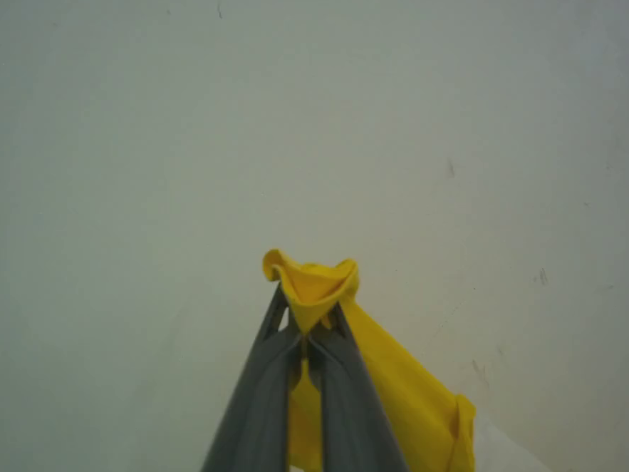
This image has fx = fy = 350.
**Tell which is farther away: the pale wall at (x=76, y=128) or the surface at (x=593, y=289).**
The surface at (x=593, y=289)

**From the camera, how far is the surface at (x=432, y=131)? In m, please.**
0.28m

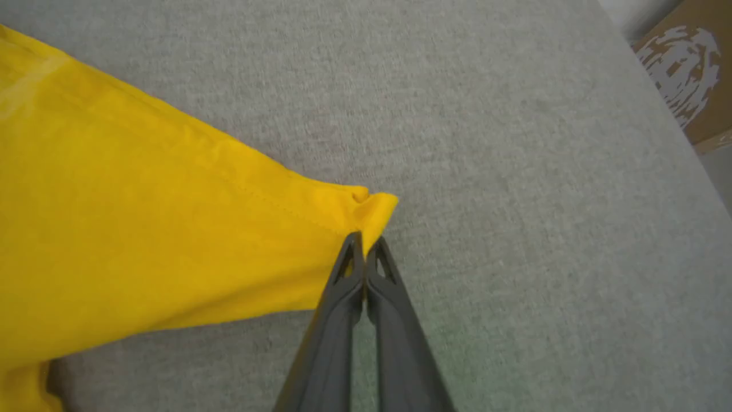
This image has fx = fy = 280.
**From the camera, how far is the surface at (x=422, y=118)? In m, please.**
0.14m

